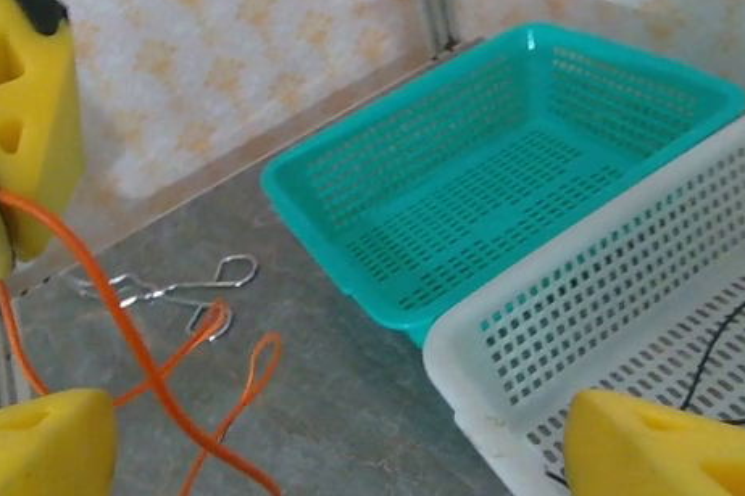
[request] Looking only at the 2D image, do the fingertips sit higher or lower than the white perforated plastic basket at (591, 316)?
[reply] lower
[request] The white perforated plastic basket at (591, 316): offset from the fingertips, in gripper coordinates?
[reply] 0.179 m right, 0.209 m down, 0.291 m forward
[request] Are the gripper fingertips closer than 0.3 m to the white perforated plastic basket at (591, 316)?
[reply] no
